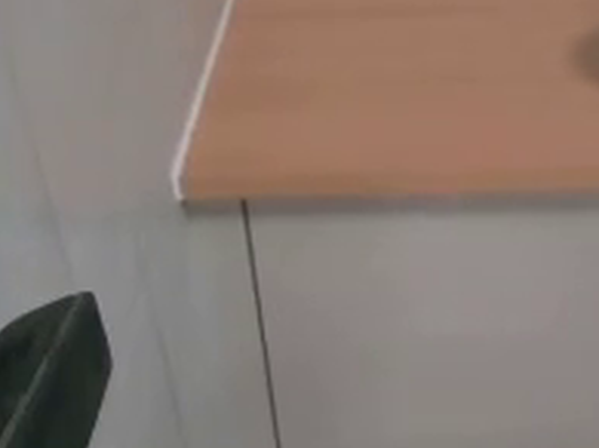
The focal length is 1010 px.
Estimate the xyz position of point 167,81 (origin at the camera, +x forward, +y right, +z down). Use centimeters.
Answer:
(55.2, -6.7, -7.3)

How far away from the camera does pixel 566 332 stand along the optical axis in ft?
2.081

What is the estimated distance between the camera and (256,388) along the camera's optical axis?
672mm

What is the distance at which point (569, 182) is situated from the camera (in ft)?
1.827

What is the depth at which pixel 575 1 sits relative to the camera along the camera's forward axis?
0.799 meters

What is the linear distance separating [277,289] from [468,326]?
0.410 feet

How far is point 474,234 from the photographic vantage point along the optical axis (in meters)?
0.594

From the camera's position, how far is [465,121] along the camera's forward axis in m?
0.616

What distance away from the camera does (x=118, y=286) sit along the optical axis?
1.447 feet

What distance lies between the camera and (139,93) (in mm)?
491

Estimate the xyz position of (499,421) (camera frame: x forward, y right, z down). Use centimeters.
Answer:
(68.7, 14.3, 14.0)

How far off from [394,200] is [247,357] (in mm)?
153

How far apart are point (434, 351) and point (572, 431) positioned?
5.08 inches

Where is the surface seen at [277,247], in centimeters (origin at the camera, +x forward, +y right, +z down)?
(60.5, -1.0, 1.5)

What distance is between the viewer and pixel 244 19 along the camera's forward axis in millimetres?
761

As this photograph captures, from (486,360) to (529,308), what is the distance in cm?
5.2
